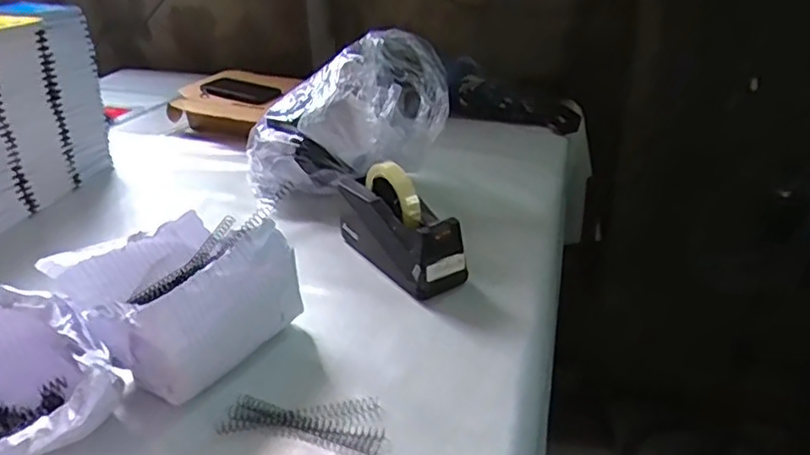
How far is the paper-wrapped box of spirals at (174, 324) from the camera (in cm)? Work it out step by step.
Edges: (114, 365), (283, 234)
Real span ≈ 23.1 cm
Span in pixels = sqrt((283 - 114)^2 + (365 - 234)^2) = 214 px
Focal length ≈ 610 px
Depth = focal length * real span / span in pixels = 610 * 23.1 / 214 = 65.8 cm
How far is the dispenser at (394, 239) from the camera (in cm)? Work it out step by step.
Edges: (343, 179), (459, 285)
Real span ≈ 20.2 cm
Span in pixels = sqrt((459 - 343)^2 + (285 - 179)^2) = 157 px
Depth = focal length * real span / span in pixels = 610 * 20.2 / 157 = 78.5 cm
